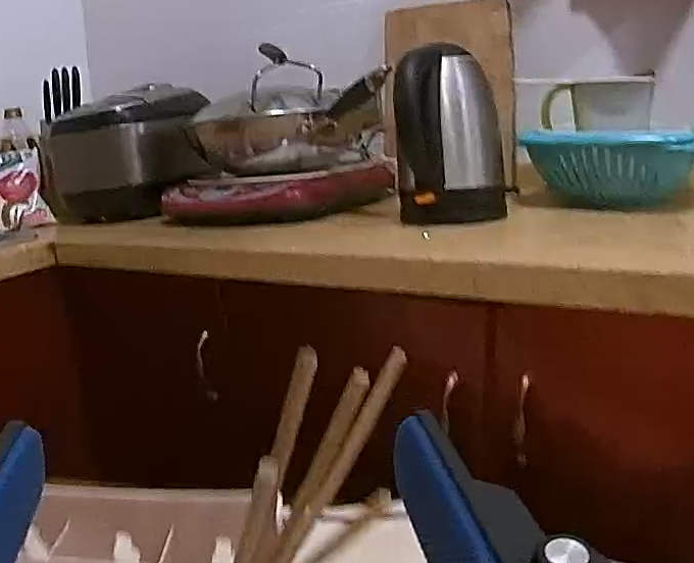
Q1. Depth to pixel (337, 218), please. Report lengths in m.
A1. 0.902 m

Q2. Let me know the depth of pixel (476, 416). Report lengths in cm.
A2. 65.1 cm

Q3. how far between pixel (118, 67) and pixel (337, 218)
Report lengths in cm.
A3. 101.8 cm

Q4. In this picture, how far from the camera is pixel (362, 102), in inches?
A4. 32.1 in

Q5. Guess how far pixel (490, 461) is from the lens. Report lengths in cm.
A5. 65.4 cm

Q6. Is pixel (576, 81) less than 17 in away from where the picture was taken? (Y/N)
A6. N

